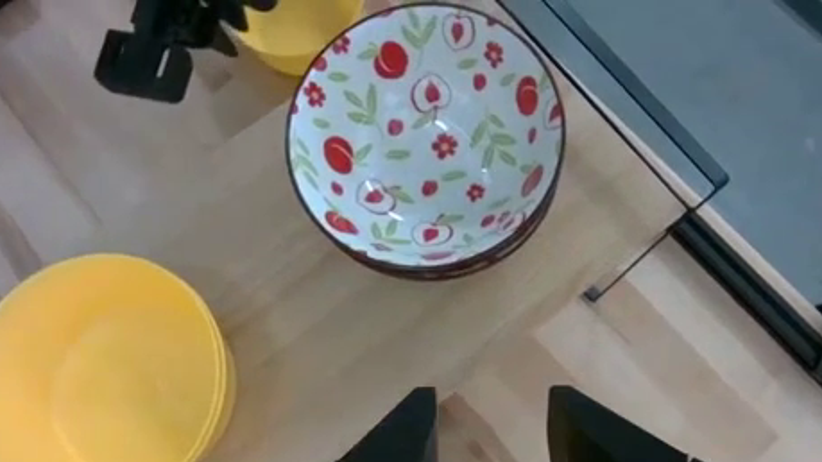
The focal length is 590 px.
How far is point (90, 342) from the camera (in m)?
0.295
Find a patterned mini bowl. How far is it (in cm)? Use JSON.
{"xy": [427, 124], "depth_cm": 29.3}
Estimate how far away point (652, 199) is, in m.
0.327
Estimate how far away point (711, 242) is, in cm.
46.2
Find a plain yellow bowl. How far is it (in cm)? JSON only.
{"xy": [97, 384], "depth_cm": 29.4}
